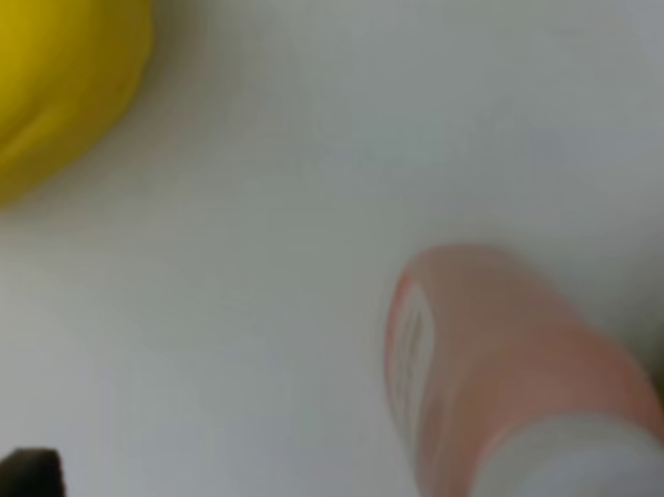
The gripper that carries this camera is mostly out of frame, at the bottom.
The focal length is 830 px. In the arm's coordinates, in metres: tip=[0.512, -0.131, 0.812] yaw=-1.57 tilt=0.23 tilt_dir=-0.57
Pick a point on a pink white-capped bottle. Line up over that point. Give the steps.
Pink white-capped bottle: pixel (519, 420)
Going straight down, the gripper lands at: (329, 331)
Offset right in the picture ≈ 0.017 m
Offset up in the picture ≈ 0.013 m (measured in the arm's xy plane; from this camera angle, the point appears below the landing spot)
Picture right, in the arm's axes = (cos(yaw), sin(yaw)) = (cos(-1.57), sin(-1.57)) = (0.001, -1.000)
Picture up, in the arm's axes = (-sin(yaw), cos(yaw)) = (1.000, 0.001)
Move = offset right × picture right + offset up × picture up = 0.017 × (0.001, -1.000) + 0.013 × (1.000, 0.001) = (0.013, -0.017) m
Goal = tip + move = (0.512, -0.131) + (0.013, -0.017) = (0.525, -0.148) m
Length of the move = √(0.013² + (-0.017)²) = 0.021 m
Lined up before the move (within 0.02 m)? 0.021 ≥ 0.02, so no
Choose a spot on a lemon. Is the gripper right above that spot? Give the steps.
Lemon: pixel (8, 61)
Going straight down, the gripper lands at: (329, 331)
Offset right in the picture ≈ -0.054 m
Offset up in the picture ≈ 0.061 m
Picture right, in the arm's axes = (cos(yaw), sin(yaw)) = (cos(-1.57), sin(-1.57)) = (0.001, -1.000)
Picture up, in the arm's axes = (-sin(yaw), cos(yaw)) = (1.000, 0.001)
Move = offset right × picture right + offset up × picture up = -0.054 × (0.001, -1.000) + 0.061 × (1.000, 0.001) = (0.061, 0.054) m
Goal = tip + move = (0.512, -0.131) + (0.061, 0.054) = (0.573, -0.077) m
Length of the move = √(0.061² + 0.054²) = 0.081 m
Lined up (within 0.02 m)? 0.081 ≥ 0.02, so no
